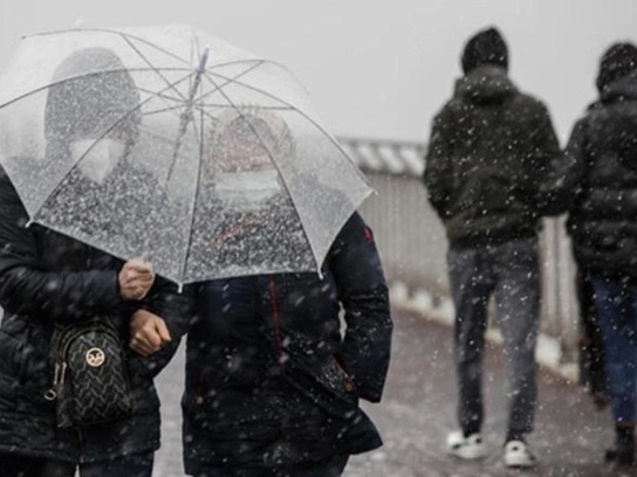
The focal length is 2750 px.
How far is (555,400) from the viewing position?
1515cm

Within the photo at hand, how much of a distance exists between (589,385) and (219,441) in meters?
7.24

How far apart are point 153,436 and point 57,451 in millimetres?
300

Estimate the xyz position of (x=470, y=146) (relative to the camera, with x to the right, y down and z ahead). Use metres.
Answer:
(0.68, -0.41, 12.33)

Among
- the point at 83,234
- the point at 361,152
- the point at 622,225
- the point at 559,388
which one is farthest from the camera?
the point at 361,152

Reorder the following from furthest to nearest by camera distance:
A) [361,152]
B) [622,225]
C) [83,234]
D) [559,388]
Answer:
[361,152] → [559,388] → [622,225] → [83,234]

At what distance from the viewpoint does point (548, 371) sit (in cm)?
1667

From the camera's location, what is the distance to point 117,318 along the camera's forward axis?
753cm

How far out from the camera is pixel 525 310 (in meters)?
12.3

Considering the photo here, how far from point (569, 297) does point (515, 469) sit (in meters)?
4.91

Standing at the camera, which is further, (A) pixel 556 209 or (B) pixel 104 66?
(A) pixel 556 209

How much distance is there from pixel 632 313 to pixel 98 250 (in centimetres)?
501

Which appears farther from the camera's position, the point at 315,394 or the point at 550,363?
the point at 550,363

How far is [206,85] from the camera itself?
751 cm

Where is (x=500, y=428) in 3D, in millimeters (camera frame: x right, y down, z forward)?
(917, 958, 13868)

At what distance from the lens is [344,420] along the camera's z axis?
769 cm

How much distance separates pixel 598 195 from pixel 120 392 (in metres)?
5.01

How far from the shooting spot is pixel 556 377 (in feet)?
53.7

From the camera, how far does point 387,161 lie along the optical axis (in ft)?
83.5

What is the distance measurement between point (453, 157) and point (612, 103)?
0.84 meters

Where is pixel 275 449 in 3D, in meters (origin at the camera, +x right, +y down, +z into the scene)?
(-0.12, 0.59, 7.64)

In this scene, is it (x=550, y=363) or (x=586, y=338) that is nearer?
(x=586, y=338)

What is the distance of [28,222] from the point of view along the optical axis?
7.31m
